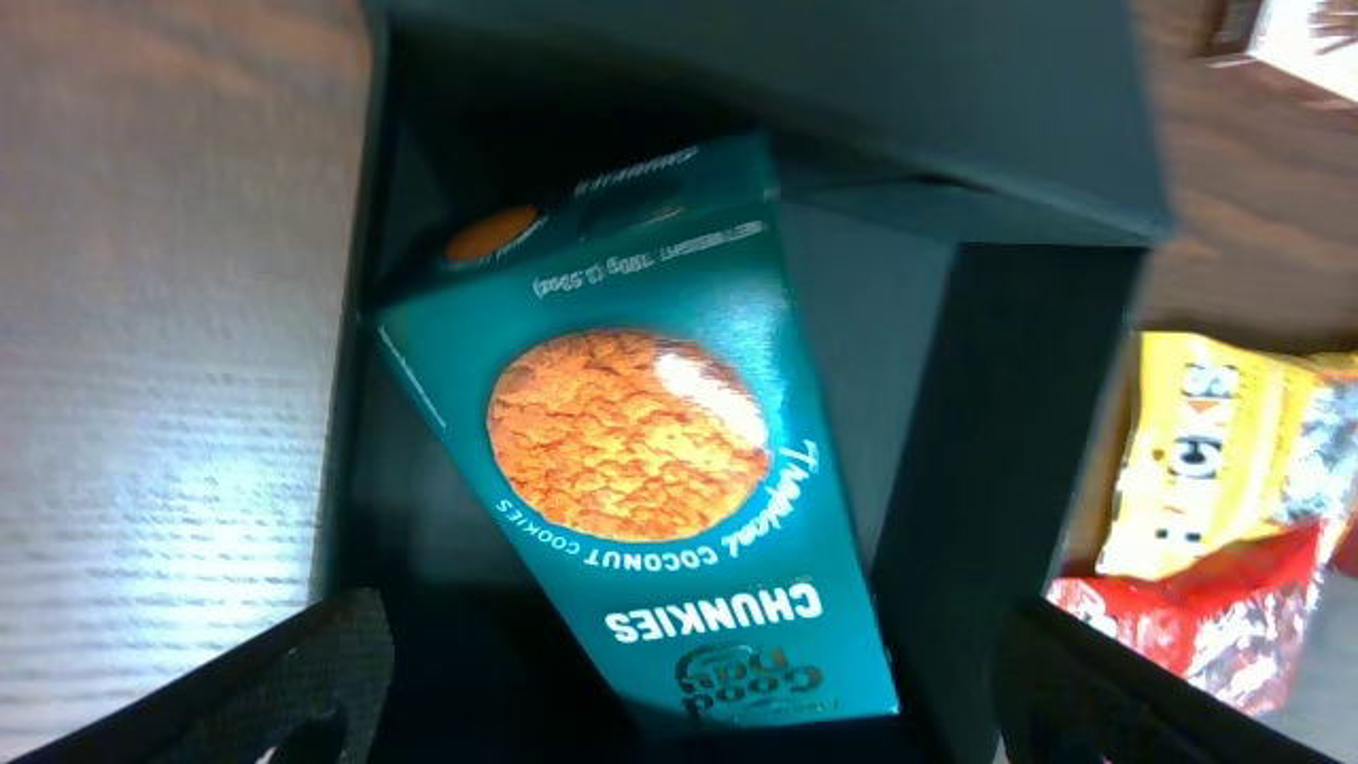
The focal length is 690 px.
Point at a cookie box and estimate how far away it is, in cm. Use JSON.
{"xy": [639, 448], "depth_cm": 14.6}
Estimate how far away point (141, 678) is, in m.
0.20
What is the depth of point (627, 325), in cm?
13.2
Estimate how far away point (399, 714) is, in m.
0.22
